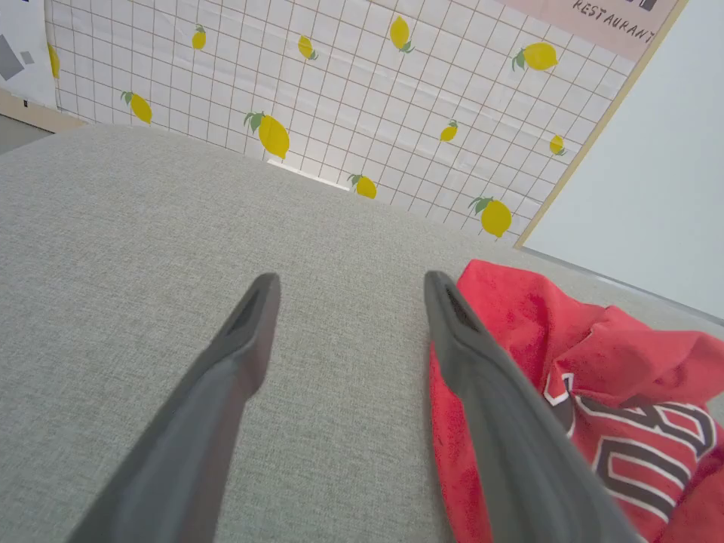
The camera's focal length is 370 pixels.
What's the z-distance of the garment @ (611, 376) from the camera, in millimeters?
193

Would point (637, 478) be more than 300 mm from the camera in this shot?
no

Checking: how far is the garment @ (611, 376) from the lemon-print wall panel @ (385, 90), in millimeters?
754

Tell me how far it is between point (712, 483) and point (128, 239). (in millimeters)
336

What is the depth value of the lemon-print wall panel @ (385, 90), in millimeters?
794

